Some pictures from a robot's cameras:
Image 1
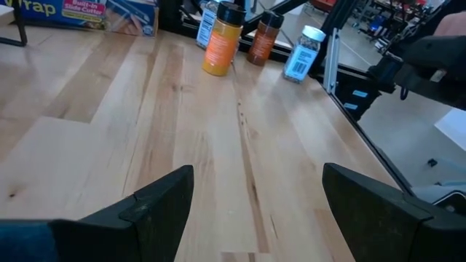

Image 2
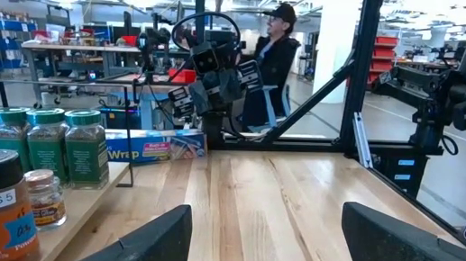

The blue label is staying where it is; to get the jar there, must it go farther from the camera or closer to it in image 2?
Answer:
closer
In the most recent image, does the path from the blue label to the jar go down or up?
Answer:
up
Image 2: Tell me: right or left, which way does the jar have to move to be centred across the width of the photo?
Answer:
right
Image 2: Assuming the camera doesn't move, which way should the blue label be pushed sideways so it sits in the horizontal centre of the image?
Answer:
right
